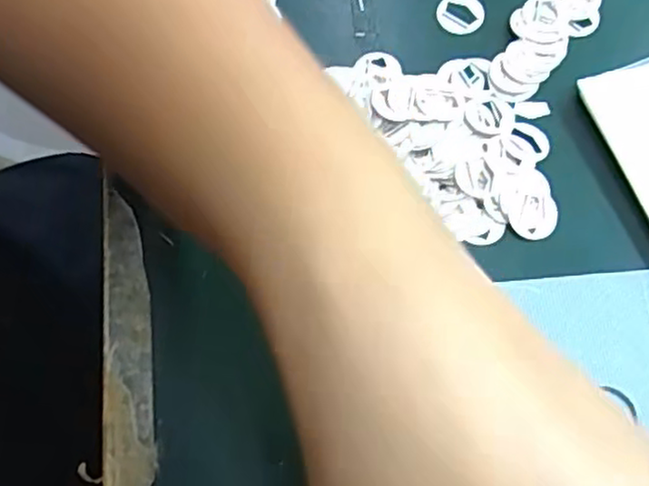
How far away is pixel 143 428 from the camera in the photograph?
228 millimetres

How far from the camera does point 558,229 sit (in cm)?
25.2

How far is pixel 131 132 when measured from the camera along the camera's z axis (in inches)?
7.95

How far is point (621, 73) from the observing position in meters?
0.271

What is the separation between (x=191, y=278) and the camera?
0.249 m

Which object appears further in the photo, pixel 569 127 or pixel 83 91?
pixel 569 127

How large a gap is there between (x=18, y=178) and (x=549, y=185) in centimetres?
35.3

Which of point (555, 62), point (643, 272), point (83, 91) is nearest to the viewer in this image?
point (83, 91)

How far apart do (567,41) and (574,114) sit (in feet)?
0.101

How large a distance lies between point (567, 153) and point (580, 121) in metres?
0.015

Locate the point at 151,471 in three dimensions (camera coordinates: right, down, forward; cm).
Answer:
(-5.7, 7.5, 22.4)

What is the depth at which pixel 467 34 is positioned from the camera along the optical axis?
28.1cm

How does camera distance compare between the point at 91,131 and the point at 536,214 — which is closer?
the point at 91,131

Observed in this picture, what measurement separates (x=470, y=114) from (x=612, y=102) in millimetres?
52

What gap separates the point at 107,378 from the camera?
23.4cm

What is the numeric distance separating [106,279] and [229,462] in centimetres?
7.8

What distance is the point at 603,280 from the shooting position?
0.801 ft

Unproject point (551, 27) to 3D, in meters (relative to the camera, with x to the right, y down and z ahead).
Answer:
(0.087, -0.083, 0.277)

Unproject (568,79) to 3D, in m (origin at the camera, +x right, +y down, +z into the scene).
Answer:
(0.092, -0.062, 0.270)

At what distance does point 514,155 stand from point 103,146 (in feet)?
0.471

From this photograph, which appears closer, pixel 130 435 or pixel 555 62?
pixel 130 435

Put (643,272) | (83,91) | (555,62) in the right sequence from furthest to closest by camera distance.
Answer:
(555,62)
(643,272)
(83,91)

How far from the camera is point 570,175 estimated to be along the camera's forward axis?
26.0 centimetres
